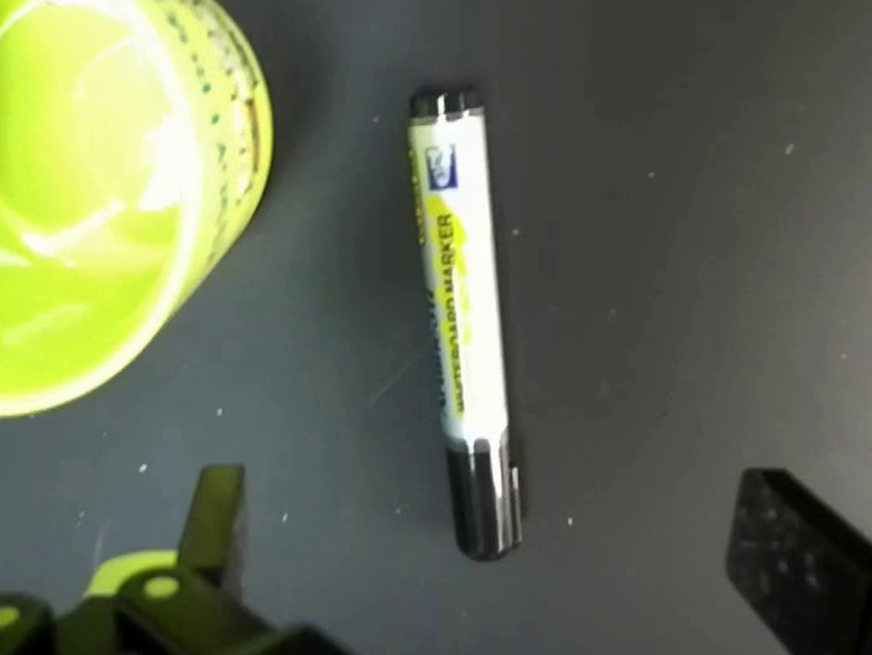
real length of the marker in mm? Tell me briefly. It measures roughly 128 mm.
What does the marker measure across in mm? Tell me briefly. About 17 mm, judging by the image.
